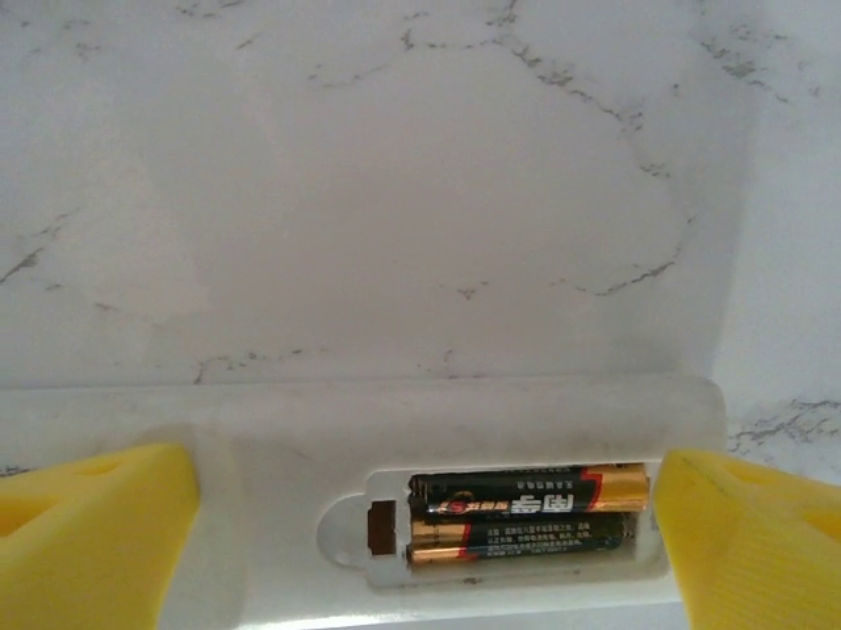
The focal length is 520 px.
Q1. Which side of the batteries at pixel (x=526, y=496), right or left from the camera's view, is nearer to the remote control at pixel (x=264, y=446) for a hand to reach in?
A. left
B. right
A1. A

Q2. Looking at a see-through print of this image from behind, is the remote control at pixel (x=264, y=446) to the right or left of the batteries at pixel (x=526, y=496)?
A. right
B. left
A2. A

